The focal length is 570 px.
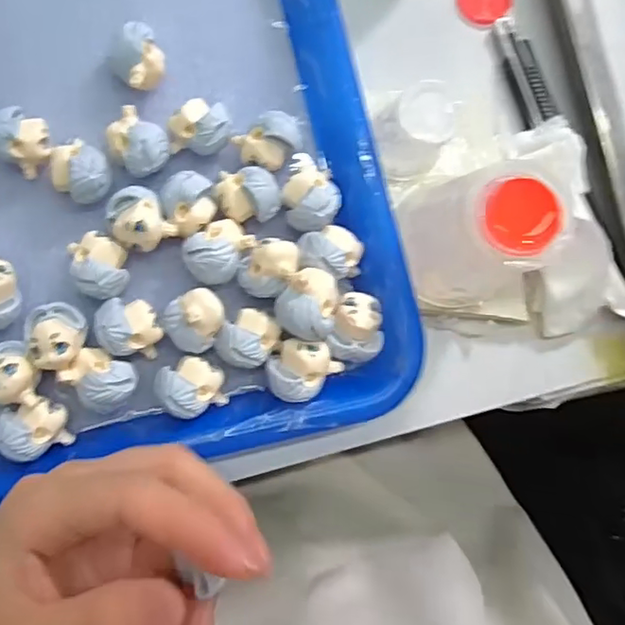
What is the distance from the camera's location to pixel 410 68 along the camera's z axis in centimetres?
28.0

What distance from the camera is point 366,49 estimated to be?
0.276 meters

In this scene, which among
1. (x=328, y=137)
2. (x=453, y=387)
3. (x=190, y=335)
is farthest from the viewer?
(x=453, y=387)

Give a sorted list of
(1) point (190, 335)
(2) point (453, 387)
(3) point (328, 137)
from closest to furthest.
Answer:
1. (1) point (190, 335)
2. (3) point (328, 137)
3. (2) point (453, 387)

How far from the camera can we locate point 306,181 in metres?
0.241

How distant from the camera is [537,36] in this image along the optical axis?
0.285 meters

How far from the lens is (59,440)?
0.743 feet

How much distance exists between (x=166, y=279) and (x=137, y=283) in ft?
0.043

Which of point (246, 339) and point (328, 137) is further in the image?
point (328, 137)

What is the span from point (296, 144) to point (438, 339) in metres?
0.113

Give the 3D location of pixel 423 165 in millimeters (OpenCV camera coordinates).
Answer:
(49, -70, 272)

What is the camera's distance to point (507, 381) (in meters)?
0.283

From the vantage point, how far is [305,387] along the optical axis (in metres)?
0.235

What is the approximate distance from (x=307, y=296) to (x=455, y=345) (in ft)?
0.292

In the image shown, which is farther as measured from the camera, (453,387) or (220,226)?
(453,387)

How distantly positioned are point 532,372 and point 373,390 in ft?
0.276

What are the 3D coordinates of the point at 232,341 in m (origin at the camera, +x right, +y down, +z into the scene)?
(-0.034, 0.010, 0.229)

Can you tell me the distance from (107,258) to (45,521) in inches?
3.89

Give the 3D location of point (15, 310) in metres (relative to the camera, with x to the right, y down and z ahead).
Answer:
(-0.123, -0.001, 0.221)

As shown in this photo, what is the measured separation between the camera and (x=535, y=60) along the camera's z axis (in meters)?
0.285

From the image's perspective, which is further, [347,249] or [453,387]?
[453,387]

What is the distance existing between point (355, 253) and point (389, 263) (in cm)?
1.5

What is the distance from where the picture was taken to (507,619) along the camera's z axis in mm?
348
